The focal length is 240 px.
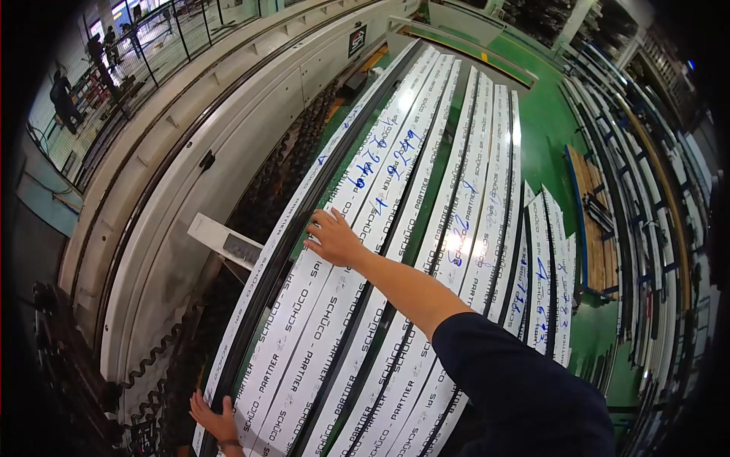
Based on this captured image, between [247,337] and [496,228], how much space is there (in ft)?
2.579

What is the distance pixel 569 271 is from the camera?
63.7 cm

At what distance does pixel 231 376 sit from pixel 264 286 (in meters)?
0.271

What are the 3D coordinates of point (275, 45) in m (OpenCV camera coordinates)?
(-0.795, -1.543, 1.380)

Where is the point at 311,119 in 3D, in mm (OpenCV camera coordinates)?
(-463, -864, 1639)

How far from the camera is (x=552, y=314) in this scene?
53.7 centimetres

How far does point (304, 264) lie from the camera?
56.8 cm

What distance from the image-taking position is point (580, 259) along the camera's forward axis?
1653 mm

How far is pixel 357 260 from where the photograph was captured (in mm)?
496

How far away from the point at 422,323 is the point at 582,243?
248.9 centimetres

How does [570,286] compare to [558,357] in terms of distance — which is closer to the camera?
[558,357]

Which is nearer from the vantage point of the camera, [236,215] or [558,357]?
[558,357]

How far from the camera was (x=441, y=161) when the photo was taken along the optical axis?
29.57 inches

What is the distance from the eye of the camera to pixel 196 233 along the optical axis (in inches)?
23.98

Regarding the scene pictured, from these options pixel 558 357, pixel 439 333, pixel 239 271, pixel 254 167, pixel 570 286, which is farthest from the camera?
pixel 254 167

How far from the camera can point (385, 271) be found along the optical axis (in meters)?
0.437

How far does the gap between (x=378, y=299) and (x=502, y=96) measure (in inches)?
51.33

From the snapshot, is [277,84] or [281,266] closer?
[281,266]

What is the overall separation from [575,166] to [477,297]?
110.50 inches

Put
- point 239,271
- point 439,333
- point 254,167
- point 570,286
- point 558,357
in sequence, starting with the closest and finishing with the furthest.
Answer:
1. point 439,333
2. point 558,357
3. point 570,286
4. point 239,271
5. point 254,167

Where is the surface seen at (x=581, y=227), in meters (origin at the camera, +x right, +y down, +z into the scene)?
(2.266, -0.034, 1.754)

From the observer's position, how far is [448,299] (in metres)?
0.326

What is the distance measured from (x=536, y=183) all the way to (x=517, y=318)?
2386 millimetres
